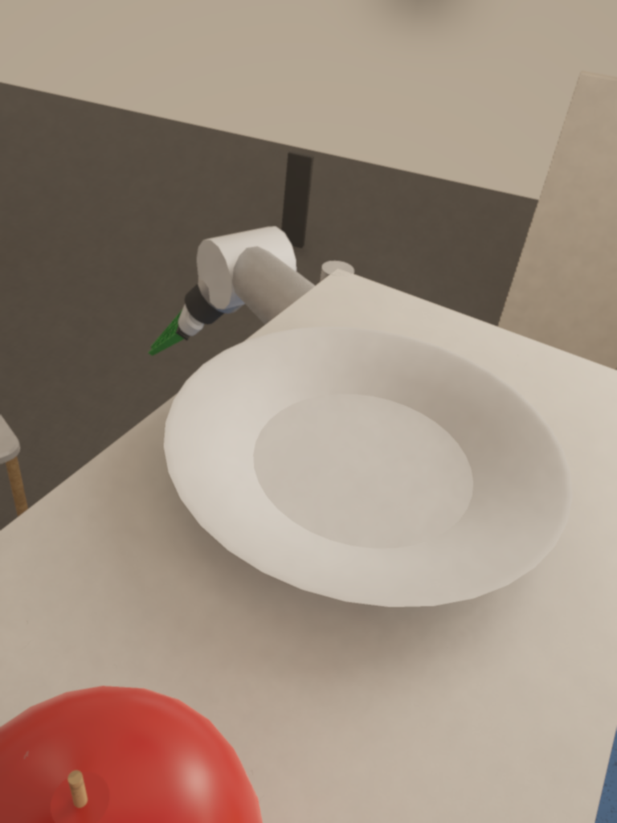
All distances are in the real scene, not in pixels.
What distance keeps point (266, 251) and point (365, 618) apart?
824mm

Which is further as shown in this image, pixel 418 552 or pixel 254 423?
pixel 254 423

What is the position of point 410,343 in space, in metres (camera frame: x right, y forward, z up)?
(0.054, 0.370, 0.036)

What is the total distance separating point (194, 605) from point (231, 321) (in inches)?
112.78

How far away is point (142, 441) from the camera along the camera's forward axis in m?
0.318

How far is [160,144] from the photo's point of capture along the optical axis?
463.9 centimetres

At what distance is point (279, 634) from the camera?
249 mm

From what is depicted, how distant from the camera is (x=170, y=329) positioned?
47.56 inches

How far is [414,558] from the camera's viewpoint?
0.890 ft

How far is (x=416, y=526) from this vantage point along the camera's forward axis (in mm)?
290

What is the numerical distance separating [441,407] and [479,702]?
150 millimetres

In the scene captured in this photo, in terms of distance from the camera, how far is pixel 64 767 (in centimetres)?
14.1

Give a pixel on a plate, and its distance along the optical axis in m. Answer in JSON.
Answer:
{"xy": [368, 466], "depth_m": 0.315}

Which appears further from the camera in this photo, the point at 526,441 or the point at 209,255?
the point at 209,255

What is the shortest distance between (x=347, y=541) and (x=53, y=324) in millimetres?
2868

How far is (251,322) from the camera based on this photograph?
3078 mm

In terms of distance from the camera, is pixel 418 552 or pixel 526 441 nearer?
pixel 418 552

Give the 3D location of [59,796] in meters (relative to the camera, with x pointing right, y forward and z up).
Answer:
(-0.048, 0.136, -0.074)
